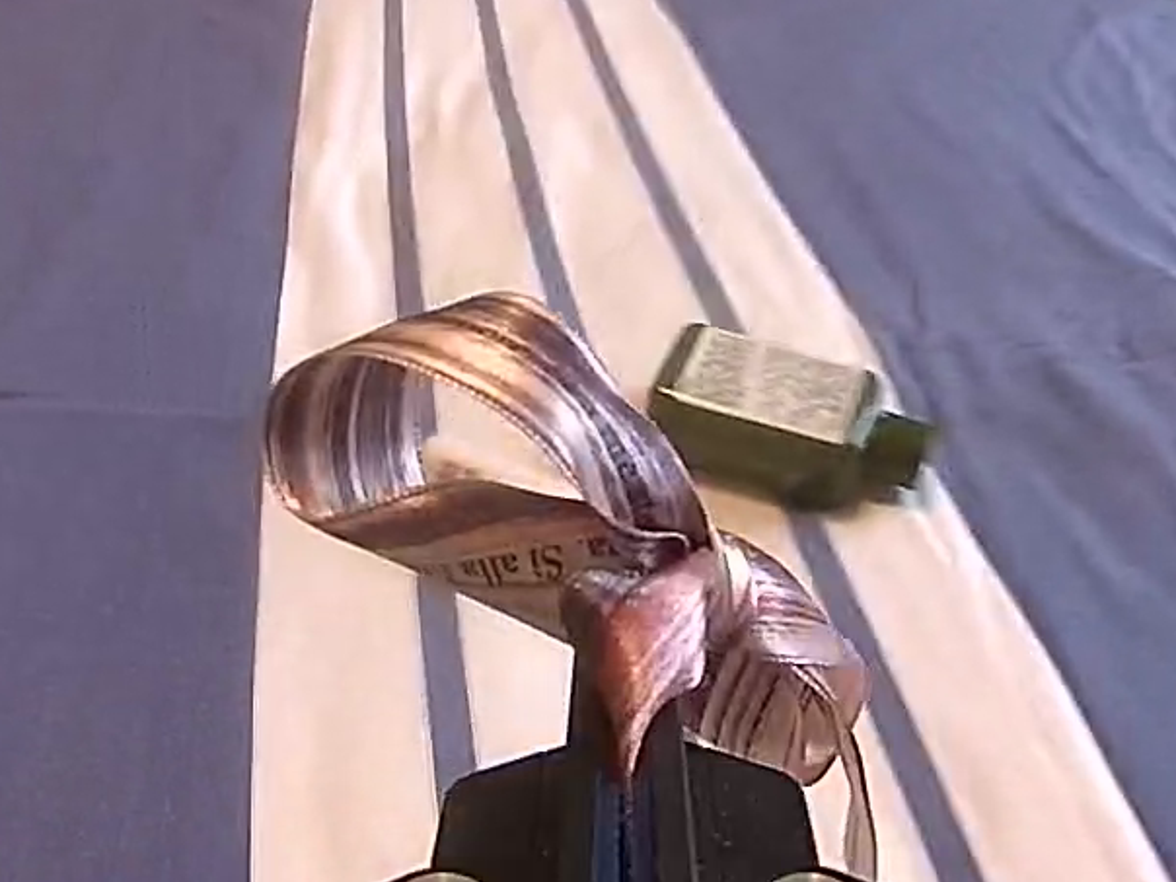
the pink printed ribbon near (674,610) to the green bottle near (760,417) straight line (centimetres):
22.2
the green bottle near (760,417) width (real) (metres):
0.042
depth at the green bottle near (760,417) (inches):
13.1
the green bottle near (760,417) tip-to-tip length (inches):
3.2
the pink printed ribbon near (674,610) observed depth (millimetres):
113
